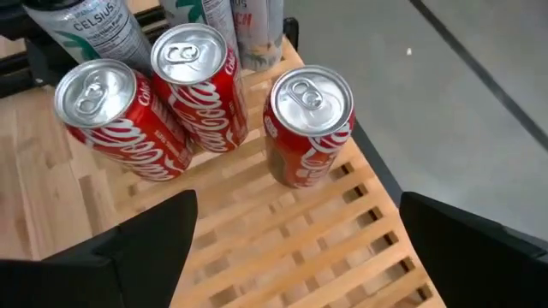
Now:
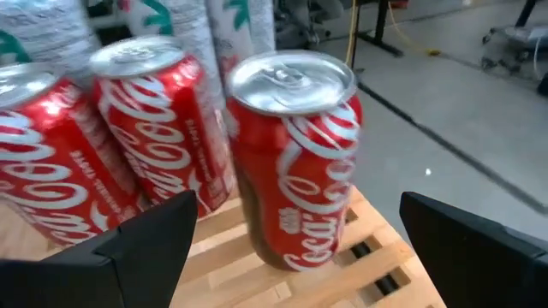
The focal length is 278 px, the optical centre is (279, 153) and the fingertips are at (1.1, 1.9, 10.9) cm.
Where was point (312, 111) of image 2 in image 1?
[326, 133]
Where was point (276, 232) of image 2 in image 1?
[293, 176]
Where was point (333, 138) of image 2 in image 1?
[335, 143]
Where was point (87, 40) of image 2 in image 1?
[129, 22]
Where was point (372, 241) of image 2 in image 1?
[349, 166]
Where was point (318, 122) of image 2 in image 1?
[328, 136]
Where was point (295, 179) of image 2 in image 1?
[310, 160]
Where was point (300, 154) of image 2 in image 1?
[315, 152]
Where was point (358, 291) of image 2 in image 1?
[340, 194]
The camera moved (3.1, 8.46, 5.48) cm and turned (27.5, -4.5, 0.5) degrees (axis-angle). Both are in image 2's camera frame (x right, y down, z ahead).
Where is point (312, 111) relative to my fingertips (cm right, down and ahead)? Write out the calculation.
In image 1: (326, 133)
Lens distortion: small
Without the rotation = (326, 133) rotated by (-27.5, 4.5, -0.5) degrees = (355, 274)
Parallax in y = 274 − 111 = 163 px
Pixels from centre = 274 − 153 = 121 px
Depth = (focal length × move down − pixels from centre × move ahead) / parallax = (278 × 8.46 − 121 × 5.48) / 163 = (2351.88 − 663.08) / 163 = 1688.8 / 163 = 10.4 cm
Right of the camera = (x − centre x) × depth / focal length = (312 − 279) × 10.4 / 278 = 1.2 cm
Down from the camera = (y − centre y) × depth / focal length = (111 − 153) × 10.4 / 278 = -1.6 cm
Offset = (right, down, depth) − fingertips = (1.2, -1.6, 10.4) − (1.1, 1.9, 10.9) = (0.1, -3.5, -0.5) cm
Between the fingers? no
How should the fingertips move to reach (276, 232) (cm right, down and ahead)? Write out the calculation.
In image 1: (293, 176)
Lens distortion: small
Without the rotation = (293, 176) rotated by (-27.5, 4.5, -0.5) degrees = (321, 329)
Parallax in y = 329 − 232 = 97 px
Pixels from centre = 329 − 153 = 176 px
Depth = (focal length × move down − pixels from centre × move ahead) / parallax = (278 × 8.46 − 176 × 5.48) / 97 = (2351.88 − 964.48) / 97 = 1387.4 / 97 = 14.3 cm
Right of the camera = (x − centre x) × depth / focal length = (276 − 279) × 14.3 / 278 = -0.2 cm
Down from the camera = (y − centre y) × depth / focal length = (232 − 153) × 14.3 / 278 = 4.1 cm
Offset = (right, down, depth) − fingertips = (-0.2, 4.1, 14.3) − (1.1, 1.9, 10.9) = (-1.3, 2.2, 3.4) cm
Between the fingers? no
